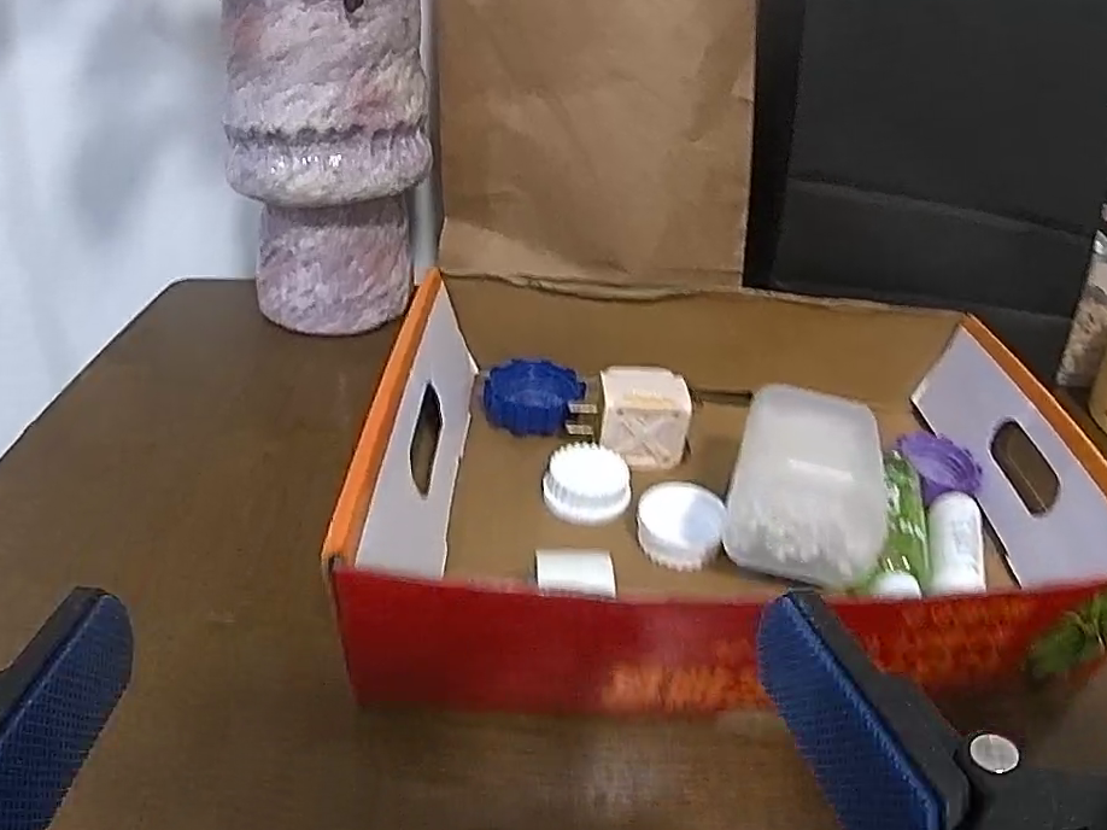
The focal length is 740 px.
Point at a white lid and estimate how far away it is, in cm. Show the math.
Pixel: (584, 489)
Endpoints: (543, 483), (630, 483)
Size in pixels = 630 − 543 = 87 px
Physical size ≈ 3.9 cm
Depth = focal length × physical size ÷ size in pixels = 740 × 3.9 ÷ 87 = 33.2 cm
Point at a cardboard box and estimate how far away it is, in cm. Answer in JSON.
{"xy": [437, 527], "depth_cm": 30.0}
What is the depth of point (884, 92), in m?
0.351
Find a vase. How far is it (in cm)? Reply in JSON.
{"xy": [329, 146], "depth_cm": 40.3}
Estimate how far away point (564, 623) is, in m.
0.203
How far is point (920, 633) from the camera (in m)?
0.194
